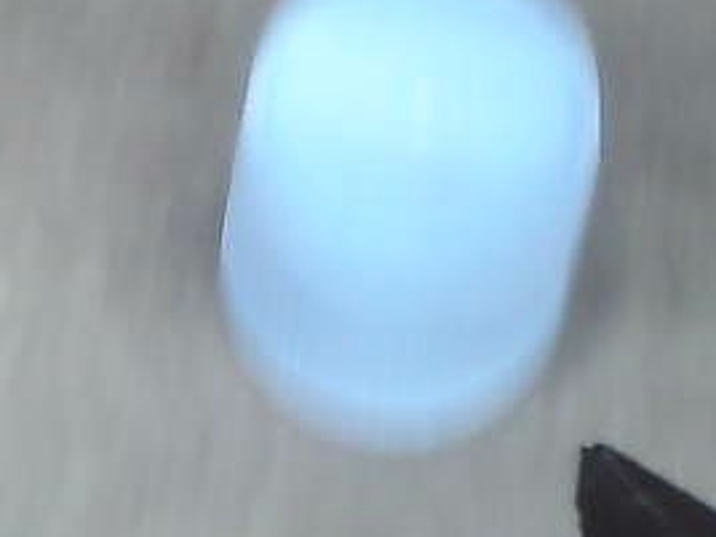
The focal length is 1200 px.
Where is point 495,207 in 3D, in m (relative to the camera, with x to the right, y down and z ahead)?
(0.021, -0.010, 0.191)

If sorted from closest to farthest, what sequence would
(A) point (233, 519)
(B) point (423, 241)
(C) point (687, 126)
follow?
(B) point (423, 241)
(A) point (233, 519)
(C) point (687, 126)

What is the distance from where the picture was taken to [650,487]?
121 millimetres

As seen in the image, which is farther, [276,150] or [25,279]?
[25,279]

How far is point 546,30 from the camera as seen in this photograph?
0.196m

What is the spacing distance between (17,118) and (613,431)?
0.165 m

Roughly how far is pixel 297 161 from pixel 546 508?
13.1 centimetres

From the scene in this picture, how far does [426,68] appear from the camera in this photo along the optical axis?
194mm

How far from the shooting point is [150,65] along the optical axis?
1.011ft

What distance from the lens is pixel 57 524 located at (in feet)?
0.938

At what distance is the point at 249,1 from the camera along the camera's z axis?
0.312 metres

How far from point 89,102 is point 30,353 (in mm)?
67

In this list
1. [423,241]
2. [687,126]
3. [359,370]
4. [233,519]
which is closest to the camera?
[423,241]

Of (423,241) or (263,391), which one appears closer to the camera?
(423,241)

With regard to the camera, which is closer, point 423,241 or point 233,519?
point 423,241

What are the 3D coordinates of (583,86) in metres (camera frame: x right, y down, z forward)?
(0.035, -0.029, 0.195)

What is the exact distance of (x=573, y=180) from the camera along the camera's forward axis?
0.193 m

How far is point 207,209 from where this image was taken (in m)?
0.301

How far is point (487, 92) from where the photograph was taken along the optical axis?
0.635 feet

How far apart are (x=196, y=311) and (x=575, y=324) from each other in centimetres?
9.1

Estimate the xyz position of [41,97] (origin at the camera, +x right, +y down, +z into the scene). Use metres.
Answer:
(-0.082, -0.045, 0.306)

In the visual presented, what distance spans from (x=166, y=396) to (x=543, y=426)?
0.089 meters
